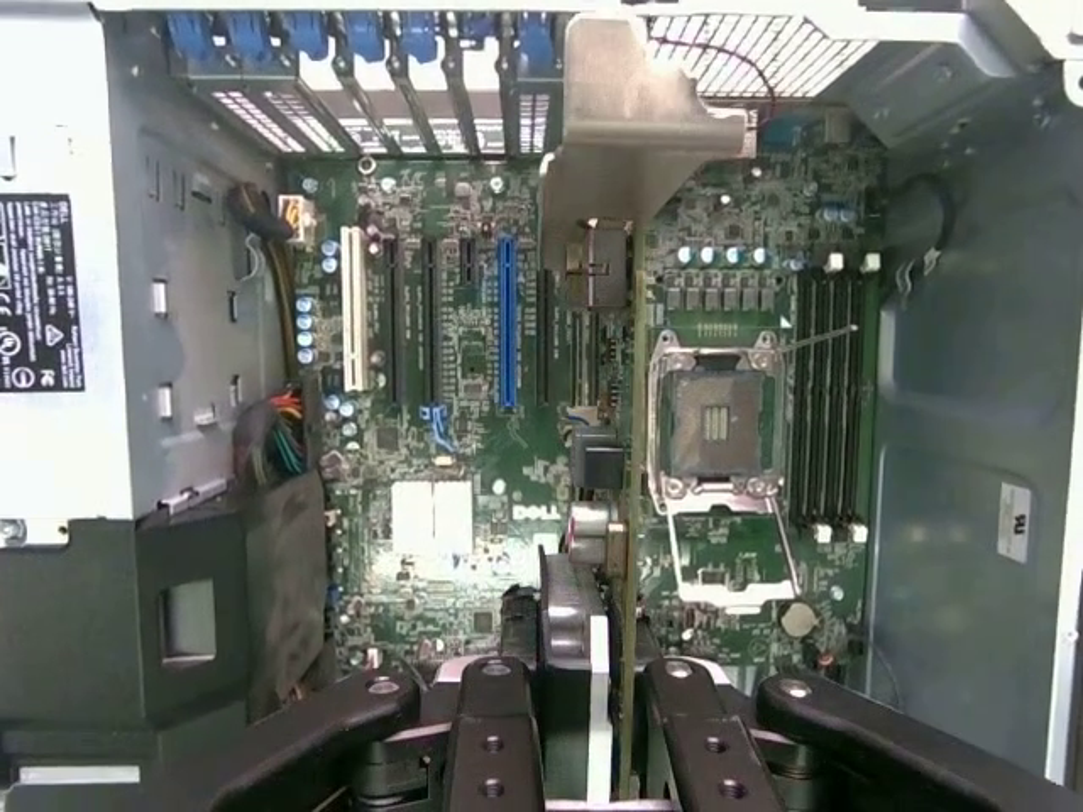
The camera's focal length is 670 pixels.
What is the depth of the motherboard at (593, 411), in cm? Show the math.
Physical span ≈ 30.6 cm
Edge pixels: (320, 425), (870, 397)
Apparent span = √((870 − 320)² + (425 − 397)²) = 551 px
Distance = focal length × physical span ÷ apparent span = 670 × 30.6 ÷ 551 = 37.2 cm
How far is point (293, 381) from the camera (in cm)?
34.4
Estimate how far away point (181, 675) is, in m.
0.239
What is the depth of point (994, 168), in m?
0.272
